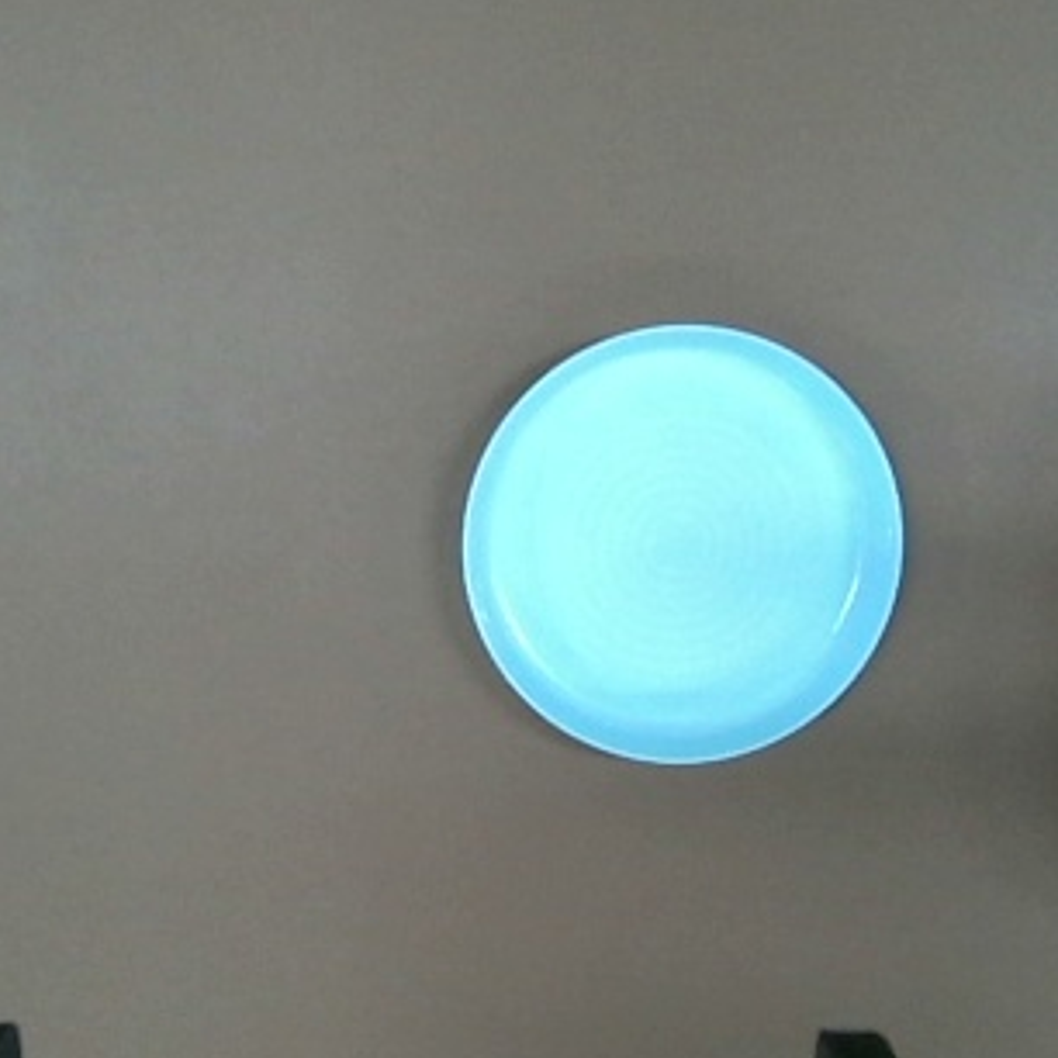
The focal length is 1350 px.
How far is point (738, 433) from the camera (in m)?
0.574
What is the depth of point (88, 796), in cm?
59.7
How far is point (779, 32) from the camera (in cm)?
55.8
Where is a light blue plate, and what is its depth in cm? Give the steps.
Pixel: (686, 530)
Opposite edges: (682, 326), (682, 762)
Size in the image = 762 - 326 = 436 px
Physical size ~ 18.5 cm
Depth = focal length * physical size / size in the image = 1350 * 18.5 / 436 = 57.3 cm
